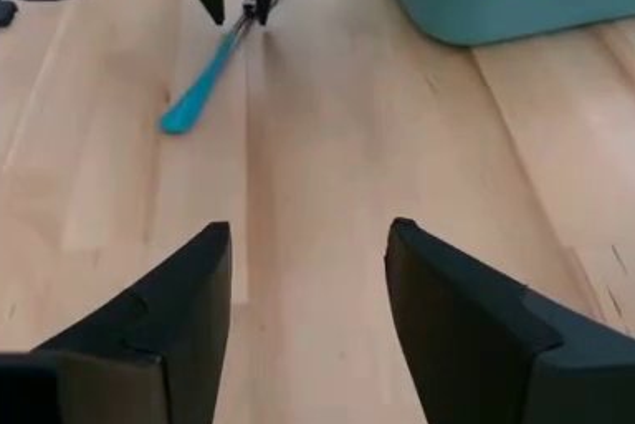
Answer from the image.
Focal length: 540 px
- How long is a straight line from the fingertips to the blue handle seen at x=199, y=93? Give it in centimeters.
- 22.2 centimeters.
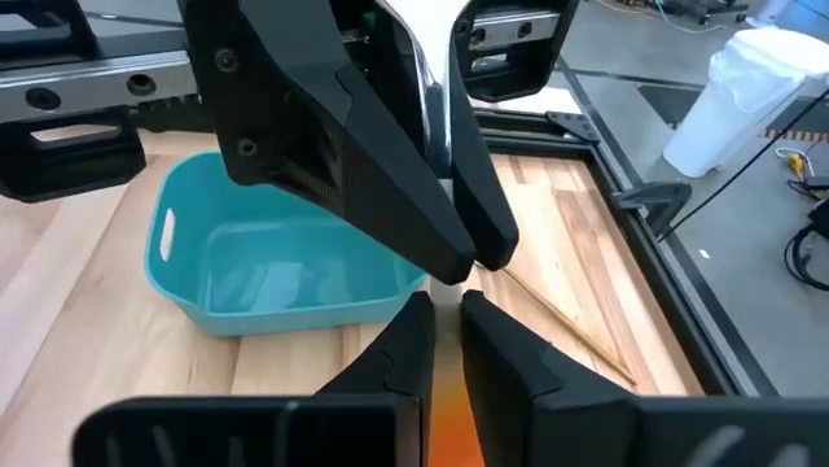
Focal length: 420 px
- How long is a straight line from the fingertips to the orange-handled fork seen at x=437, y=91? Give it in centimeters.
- 5.4 centimeters.
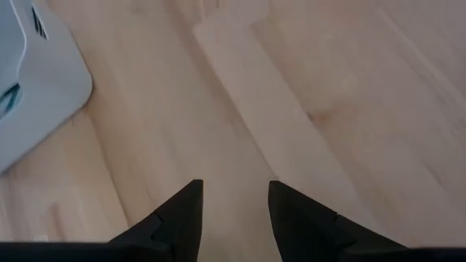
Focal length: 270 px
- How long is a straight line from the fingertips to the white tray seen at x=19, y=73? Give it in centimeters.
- 21.4 centimeters.
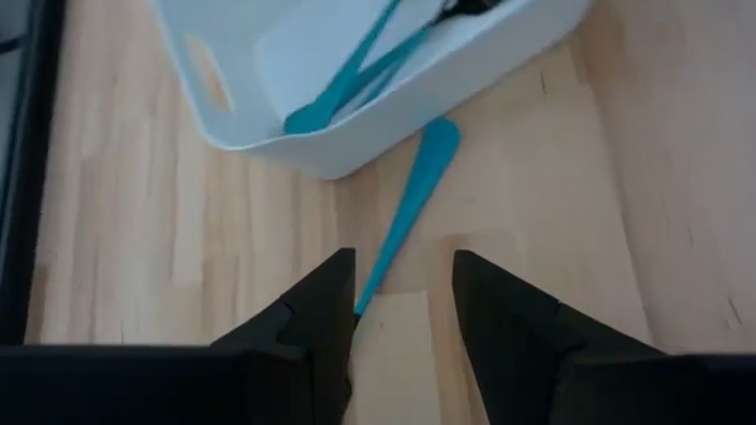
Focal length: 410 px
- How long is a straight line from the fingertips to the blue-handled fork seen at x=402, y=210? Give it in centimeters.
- 10.5 centimeters.
